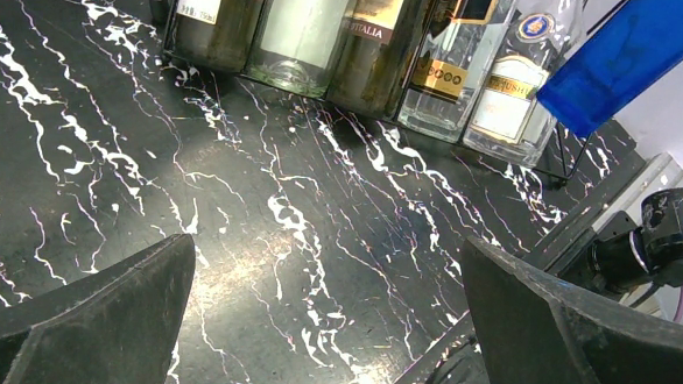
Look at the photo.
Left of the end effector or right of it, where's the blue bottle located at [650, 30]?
The side of the gripper that the blue bottle located at [650, 30] is on is the right.

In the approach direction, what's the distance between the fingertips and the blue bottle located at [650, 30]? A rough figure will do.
The forward offset of the blue bottle located at [650, 30] from the gripper's fingertips along the approach axis is 23 centimetres.

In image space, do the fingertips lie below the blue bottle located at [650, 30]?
Yes.

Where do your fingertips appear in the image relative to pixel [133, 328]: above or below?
The fingertips appear above pixel [133, 328] in the image.

